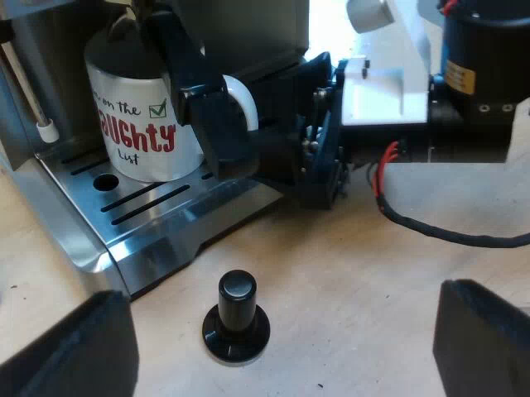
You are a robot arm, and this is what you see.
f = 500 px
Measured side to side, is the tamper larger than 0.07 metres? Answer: No
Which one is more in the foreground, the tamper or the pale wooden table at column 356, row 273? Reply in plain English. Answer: Looking at the tamper and the pale wooden table, the camera sits closer to the tamper.
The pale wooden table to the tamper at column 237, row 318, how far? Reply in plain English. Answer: Going straight from the pale wooden table to the tamper covers 0.127 metres.
